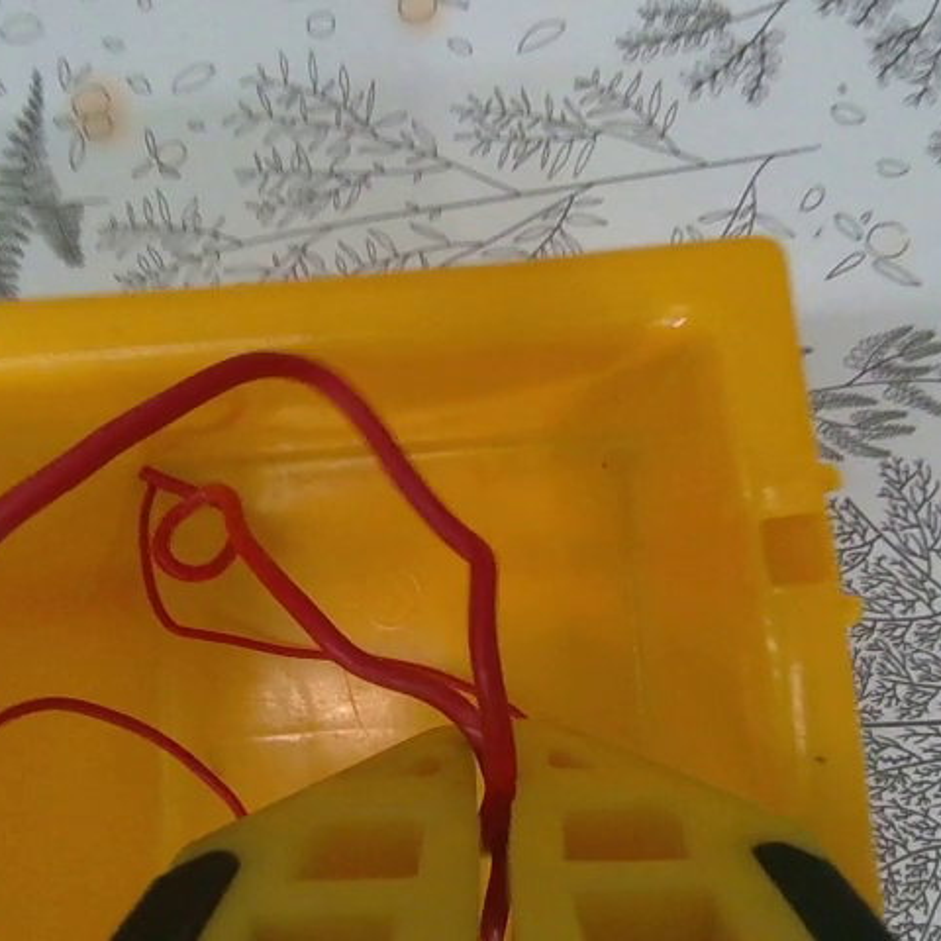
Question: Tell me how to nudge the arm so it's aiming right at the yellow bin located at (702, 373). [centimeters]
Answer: right 2.3 centimeters, up 4.6 centimeters

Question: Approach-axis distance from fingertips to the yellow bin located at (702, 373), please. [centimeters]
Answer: 1.2 centimeters

